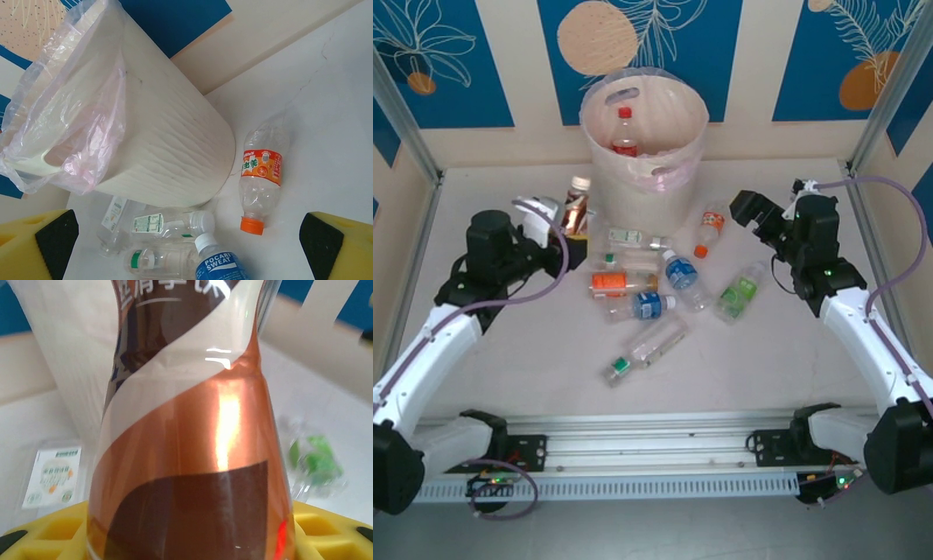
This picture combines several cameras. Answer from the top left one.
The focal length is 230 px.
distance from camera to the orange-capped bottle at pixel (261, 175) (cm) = 30.5
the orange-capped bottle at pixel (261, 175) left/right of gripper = right
